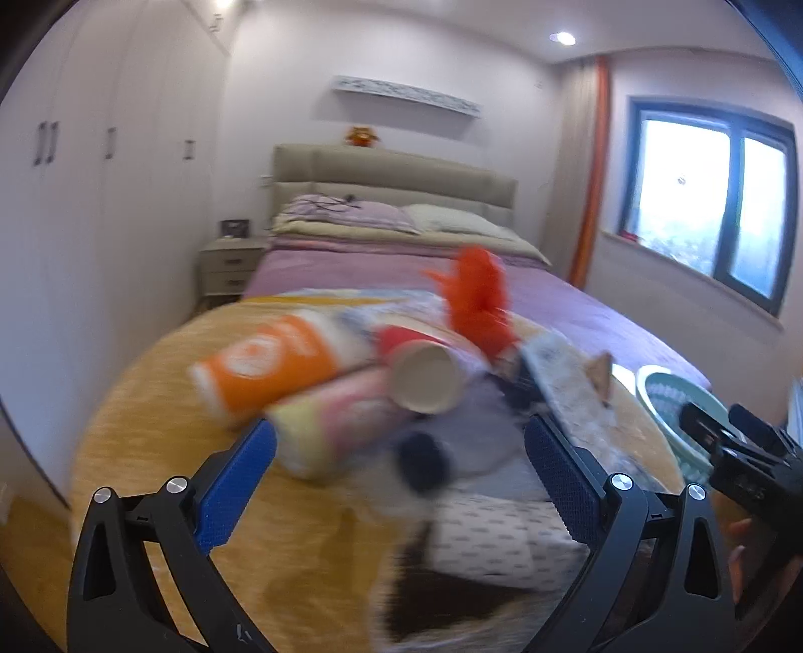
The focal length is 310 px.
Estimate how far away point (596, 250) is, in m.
2.10
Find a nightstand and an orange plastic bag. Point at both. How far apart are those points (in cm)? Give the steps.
Nightstand: at (230, 261), depth ≈ 180.0 cm
Orange plastic bag: at (475, 296), depth ≈ 25.4 cm
Difference across the image ≈ 129.1 cm
Depth difference = 180.0 - 25.4 = 154.6 cm
Distance = sqrt(difference across the image^2 + depth difference^2) = sqrt(129.1^2 + 154.6^2) = 201.4 cm
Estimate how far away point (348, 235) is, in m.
1.52
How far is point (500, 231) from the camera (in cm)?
192.7
